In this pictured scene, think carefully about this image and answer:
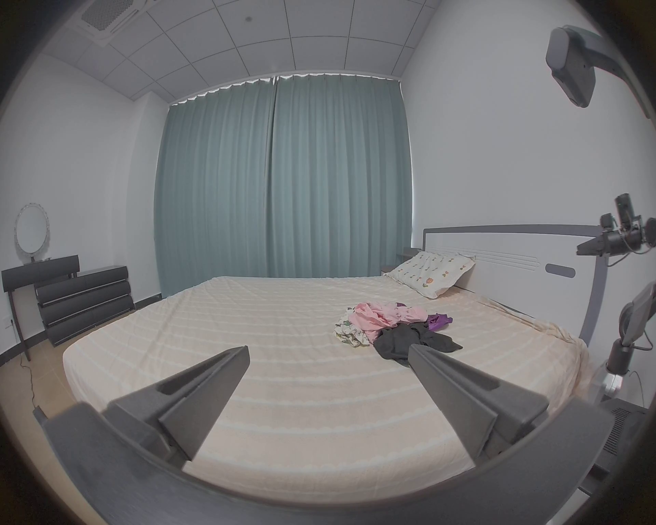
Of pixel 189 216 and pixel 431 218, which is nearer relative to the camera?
pixel 431 218

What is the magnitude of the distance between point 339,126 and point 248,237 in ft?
5.362

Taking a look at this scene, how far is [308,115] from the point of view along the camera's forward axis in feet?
5.557

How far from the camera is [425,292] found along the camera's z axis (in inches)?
39.29

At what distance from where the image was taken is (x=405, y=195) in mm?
1846

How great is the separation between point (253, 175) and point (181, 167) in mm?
1087

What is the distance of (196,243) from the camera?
6.139 ft

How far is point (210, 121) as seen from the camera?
1.639m

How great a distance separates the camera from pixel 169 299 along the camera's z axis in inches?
34.43

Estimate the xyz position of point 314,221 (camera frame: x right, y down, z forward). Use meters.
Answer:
(-0.134, -0.435, 1.872)

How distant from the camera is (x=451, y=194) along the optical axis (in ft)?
3.831

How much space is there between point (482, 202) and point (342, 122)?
5.552 feet

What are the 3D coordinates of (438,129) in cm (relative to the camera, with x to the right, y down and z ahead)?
(99.3, -118.1, 118.0)

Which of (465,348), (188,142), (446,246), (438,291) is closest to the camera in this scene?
(465,348)

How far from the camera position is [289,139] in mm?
1731

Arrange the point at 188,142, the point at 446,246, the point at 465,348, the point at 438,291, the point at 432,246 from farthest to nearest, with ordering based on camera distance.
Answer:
the point at 188,142
the point at 432,246
the point at 446,246
the point at 438,291
the point at 465,348

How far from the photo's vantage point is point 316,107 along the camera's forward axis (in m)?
1.680

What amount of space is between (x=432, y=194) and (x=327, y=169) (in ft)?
3.626

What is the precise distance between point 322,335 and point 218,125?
2605 mm

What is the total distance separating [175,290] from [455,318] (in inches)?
116.48

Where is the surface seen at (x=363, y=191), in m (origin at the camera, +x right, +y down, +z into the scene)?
(0.395, -0.774, 1.836)

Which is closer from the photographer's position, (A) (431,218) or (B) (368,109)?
(A) (431,218)
